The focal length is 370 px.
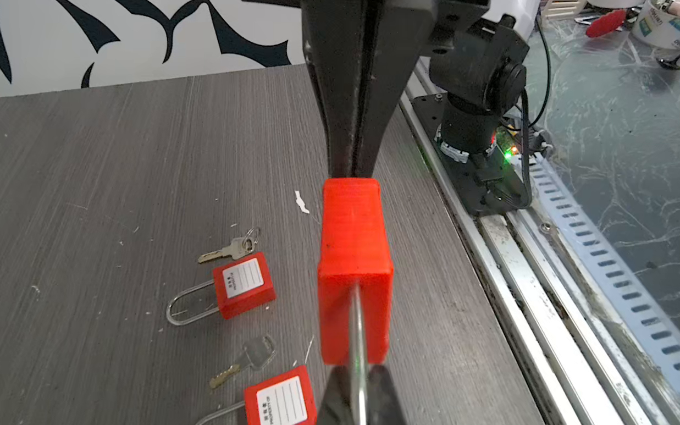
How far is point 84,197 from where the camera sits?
42.1 centimetres

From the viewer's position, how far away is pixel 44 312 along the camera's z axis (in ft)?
1.113

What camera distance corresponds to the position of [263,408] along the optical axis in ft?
0.869

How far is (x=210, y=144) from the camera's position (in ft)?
1.541

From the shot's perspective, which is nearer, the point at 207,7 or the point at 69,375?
the point at 69,375

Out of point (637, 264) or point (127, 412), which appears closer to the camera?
point (127, 412)

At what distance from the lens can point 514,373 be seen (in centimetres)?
28.8

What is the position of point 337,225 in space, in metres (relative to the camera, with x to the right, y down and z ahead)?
(0.000, 0.003, 0.112)

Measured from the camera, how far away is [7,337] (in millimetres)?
327

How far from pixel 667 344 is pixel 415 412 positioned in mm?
209

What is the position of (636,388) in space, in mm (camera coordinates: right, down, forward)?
(219, 121, 273)

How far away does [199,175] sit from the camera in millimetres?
437

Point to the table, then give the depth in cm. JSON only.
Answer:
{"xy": [15, 235], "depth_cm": 39.2}

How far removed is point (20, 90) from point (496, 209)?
0.746 m

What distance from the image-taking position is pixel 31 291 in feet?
1.155

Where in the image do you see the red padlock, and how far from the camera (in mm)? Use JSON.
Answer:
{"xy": [349, 235], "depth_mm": 108}

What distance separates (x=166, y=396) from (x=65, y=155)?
13.17 inches

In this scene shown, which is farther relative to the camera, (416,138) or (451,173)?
(416,138)

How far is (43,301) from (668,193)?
0.625 meters
